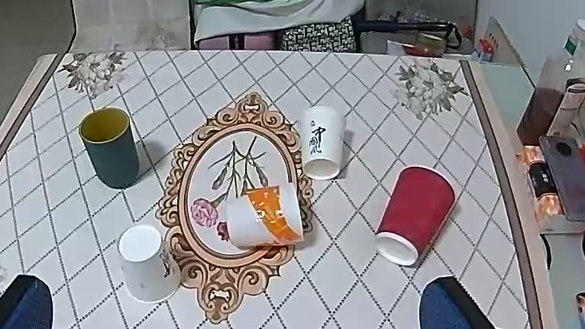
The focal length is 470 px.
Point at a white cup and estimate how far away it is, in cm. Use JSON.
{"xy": [150, 272], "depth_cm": 53.2}
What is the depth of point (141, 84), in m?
0.872
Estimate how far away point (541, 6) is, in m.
1.034
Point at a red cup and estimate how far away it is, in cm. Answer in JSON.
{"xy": [421, 200], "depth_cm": 58.6}
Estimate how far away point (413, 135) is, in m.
0.771
